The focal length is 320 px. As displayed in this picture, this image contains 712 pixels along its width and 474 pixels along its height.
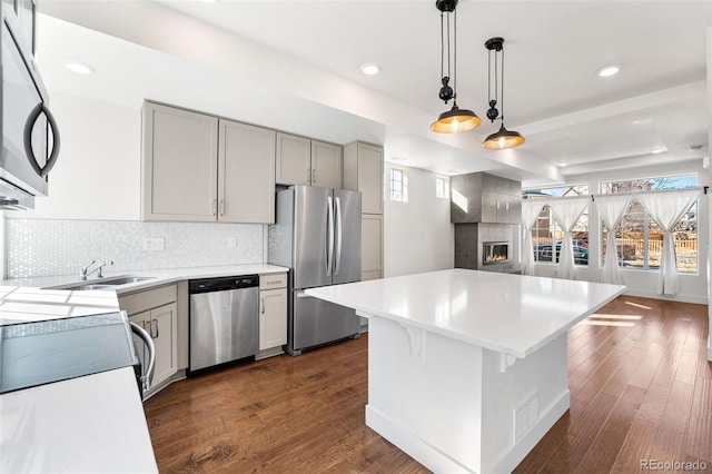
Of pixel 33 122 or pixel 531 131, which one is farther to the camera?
pixel 531 131

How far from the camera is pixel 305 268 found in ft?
10.9

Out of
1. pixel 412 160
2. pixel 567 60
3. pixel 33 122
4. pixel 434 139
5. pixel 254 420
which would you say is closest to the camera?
pixel 33 122

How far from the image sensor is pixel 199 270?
119 inches

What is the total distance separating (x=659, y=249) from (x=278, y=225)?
22.4ft

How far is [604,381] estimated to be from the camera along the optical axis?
8.91 ft

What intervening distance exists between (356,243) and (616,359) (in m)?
2.82

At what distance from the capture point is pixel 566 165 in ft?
20.4

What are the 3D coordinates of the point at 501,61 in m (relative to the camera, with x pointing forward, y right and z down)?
(2.67, 1.20, -1.44)

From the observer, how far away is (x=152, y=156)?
2719 mm

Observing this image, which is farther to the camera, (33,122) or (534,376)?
(534,376)

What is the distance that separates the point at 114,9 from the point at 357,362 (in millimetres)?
3152

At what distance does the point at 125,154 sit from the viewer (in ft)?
9.43

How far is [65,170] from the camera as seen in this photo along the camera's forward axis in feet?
8.62

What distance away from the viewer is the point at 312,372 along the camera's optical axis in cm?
291

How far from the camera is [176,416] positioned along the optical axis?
2184 millimetres

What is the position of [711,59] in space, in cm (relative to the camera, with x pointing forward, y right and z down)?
(239, 262, -131)

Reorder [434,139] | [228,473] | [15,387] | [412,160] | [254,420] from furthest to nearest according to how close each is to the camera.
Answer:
[412,160] > [434,139] > [254,420] > [228,473] > [15,387]

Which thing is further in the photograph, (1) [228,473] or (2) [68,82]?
(2) [68,82]

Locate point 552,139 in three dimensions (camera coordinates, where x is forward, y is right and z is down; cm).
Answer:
(438, 265, -132)

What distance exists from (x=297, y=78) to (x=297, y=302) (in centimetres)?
205

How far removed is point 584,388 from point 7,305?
3661 mm

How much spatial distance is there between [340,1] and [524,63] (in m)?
1.66
